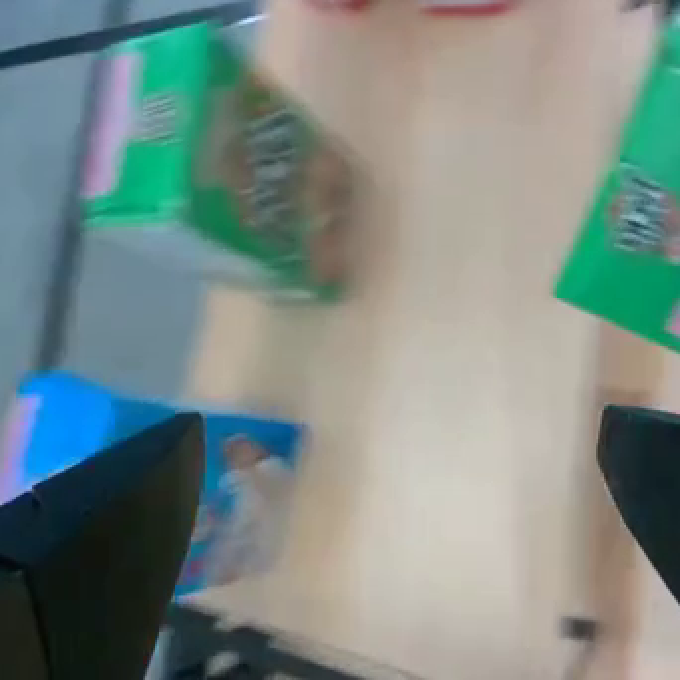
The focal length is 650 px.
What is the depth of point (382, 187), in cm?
31.6
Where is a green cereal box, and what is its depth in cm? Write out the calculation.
Pixel: (217, 175)
Edges: (206, 270), (246, 59)
Size in the image = sqrt((246 - 206)^2 + (270 - 59)^2) = 215 px
Actual size ≈ 8.1 cm
Depth = focal length * actual size / size in the image = 650 * 8.1 / 215 = 24.5 cm
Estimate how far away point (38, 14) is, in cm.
226.9
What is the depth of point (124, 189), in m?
0.221
